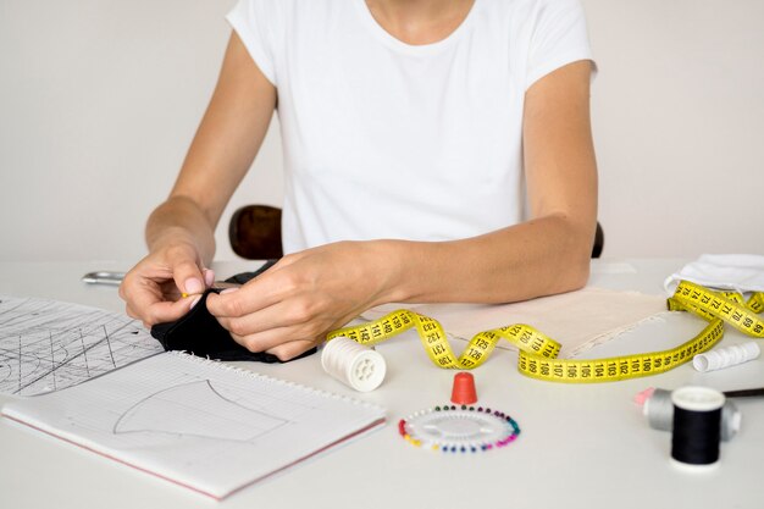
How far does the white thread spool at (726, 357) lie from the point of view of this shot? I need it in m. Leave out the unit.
1.107

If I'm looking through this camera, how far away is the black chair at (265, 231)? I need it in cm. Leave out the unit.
177.9

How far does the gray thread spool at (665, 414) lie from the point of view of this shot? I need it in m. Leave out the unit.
0.957

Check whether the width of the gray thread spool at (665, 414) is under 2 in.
Yes

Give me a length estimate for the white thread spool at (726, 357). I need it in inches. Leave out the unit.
2.2

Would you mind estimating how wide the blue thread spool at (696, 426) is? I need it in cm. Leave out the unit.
3.1

